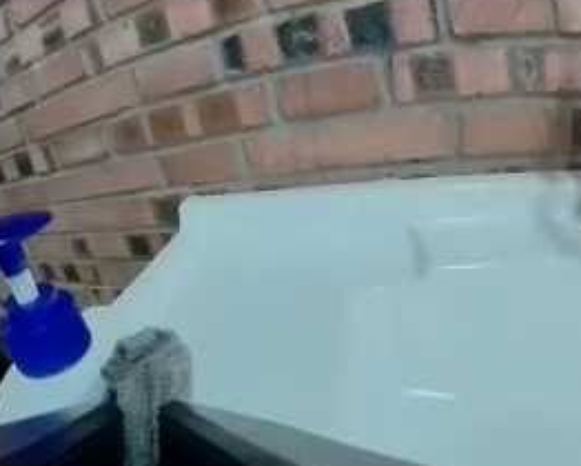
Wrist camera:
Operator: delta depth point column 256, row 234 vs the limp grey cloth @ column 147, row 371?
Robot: About 0.317 m
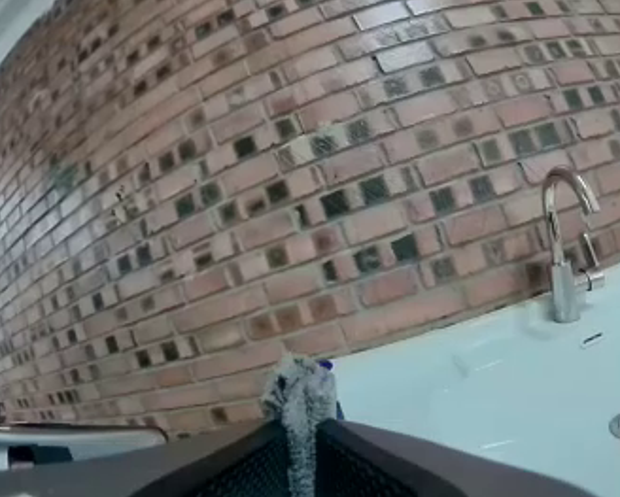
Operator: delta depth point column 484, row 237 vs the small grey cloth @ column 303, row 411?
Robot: About 0.391 m
